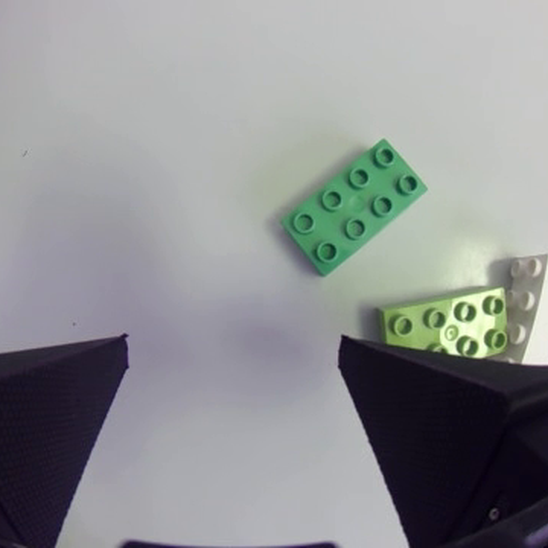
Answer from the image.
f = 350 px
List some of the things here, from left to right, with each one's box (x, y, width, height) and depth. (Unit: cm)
1. lime green toy brick: [282, 140, 144, 136]; 14.2 cm
2. green toy brick: [381, 288, 126, 70]; 12.6 cm

